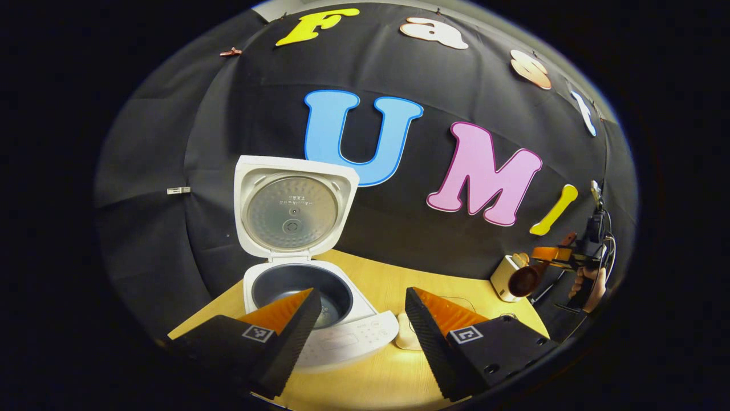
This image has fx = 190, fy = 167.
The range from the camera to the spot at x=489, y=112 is 35.1 cm.
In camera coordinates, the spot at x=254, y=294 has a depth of 26.4 cm.
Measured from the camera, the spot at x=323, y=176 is 33.5 cm away.
